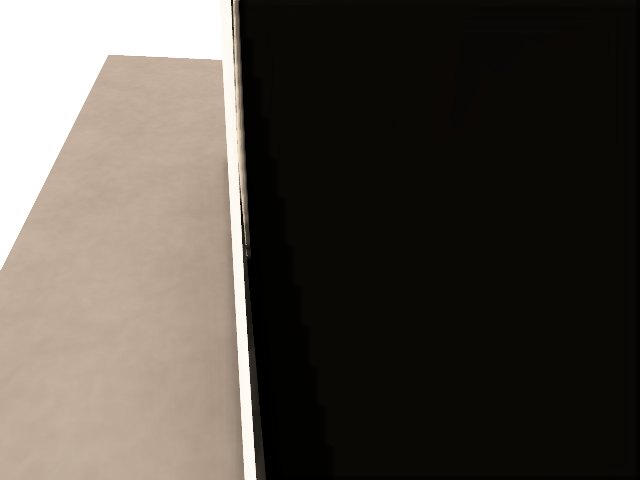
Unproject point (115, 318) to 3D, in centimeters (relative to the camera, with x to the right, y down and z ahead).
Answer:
(-63.3, 24.3, 122.6)

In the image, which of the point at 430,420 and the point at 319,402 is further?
the point at 319,402

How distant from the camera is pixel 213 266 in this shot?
1423 millimetres

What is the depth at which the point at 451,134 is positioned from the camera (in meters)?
0.09

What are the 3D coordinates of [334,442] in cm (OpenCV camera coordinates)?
(0.8, 11.4, 22.3)

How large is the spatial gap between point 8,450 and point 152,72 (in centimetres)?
227.9

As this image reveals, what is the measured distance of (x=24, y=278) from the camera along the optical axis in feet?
4.25

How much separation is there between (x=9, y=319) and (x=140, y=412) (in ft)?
1.73

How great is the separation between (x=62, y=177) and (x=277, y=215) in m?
1.65

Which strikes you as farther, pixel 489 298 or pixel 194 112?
pixel 194 112

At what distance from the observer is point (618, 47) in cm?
5.2

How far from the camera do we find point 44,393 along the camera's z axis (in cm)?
104.1

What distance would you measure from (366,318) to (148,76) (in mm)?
2797

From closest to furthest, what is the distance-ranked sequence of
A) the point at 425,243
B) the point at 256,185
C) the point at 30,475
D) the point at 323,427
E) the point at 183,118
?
the point at 425,243
the point at 323,427
the point at 256,185
the point at 30,475
the point at 183,118

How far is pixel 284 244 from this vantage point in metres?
0.39

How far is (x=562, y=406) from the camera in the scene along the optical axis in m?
0.06

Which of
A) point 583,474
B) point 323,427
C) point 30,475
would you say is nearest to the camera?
point 583,474

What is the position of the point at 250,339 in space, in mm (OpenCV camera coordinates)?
(-215, 308, 1226)

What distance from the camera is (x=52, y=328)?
1177 millimetres

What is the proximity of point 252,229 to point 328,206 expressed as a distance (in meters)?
0.78

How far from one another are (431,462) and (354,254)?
82mm

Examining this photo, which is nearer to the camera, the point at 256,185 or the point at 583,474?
the point at 583,474

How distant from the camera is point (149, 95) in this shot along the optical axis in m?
2.31
